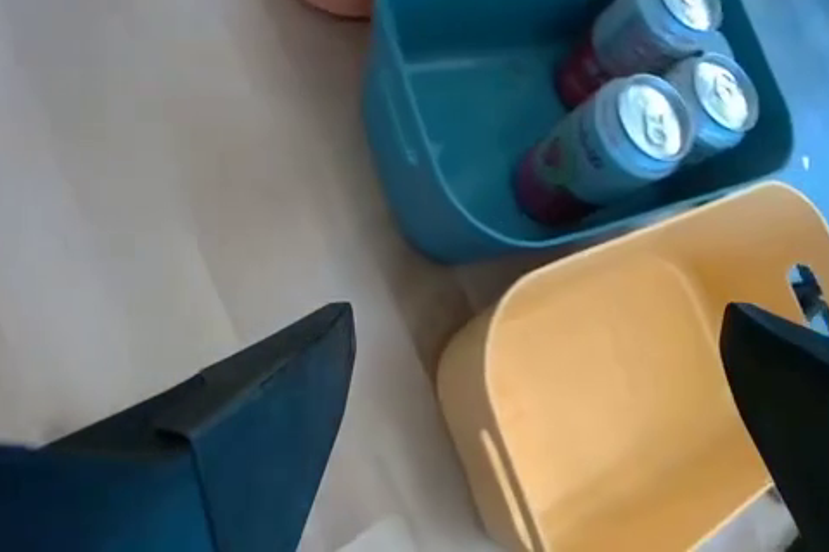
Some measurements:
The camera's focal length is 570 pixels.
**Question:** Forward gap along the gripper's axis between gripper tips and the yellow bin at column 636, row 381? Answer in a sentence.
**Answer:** Depth-wise, along the approach, the yellow bin at column 636, row 381 lies in front of the fingers by 26.0 centimeters.

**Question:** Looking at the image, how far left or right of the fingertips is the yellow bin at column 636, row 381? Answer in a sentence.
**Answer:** Centering the tool tip on the yellow bin at column 636, row 381 calls for a sideways translation of 9.5 centimeters right.

